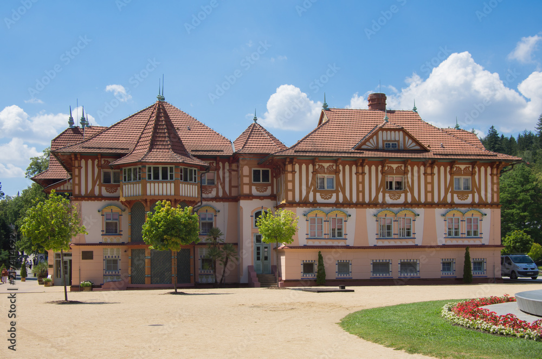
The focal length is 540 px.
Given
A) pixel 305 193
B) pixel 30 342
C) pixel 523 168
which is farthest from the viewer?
pixel 523 168

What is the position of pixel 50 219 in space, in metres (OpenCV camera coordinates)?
(-10.19, 1.86, 24.88)

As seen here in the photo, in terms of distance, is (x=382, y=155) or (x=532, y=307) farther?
(x=382, y=155)

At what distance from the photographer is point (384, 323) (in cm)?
1630

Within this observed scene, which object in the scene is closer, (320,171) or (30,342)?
(30,342)

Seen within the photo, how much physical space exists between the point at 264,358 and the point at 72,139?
35909 millimetres

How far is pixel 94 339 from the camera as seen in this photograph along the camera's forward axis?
14.4m

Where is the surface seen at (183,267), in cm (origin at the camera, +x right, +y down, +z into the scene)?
(-597, 597, 3678)

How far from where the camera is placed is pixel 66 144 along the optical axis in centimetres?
4322

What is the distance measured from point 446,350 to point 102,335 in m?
9.09

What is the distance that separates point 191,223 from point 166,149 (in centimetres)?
851

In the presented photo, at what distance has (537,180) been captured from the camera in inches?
2773

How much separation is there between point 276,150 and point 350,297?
1547 centimetres

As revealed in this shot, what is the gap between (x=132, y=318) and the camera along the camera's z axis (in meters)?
18.5

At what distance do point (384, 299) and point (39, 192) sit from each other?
1797 inches

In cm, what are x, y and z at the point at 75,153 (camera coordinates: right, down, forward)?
(-1328, -174, 3653)

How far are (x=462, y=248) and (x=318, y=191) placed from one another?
1081cm

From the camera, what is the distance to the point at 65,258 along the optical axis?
40094 mm

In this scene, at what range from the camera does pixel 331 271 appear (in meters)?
35.7

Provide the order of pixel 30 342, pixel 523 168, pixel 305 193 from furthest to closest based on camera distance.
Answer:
pixel 523 168 → pixel 305 193 → pixel 30 342

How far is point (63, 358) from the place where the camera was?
12086mm

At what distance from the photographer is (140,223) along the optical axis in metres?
36.8

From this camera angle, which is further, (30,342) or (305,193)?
(305,193)
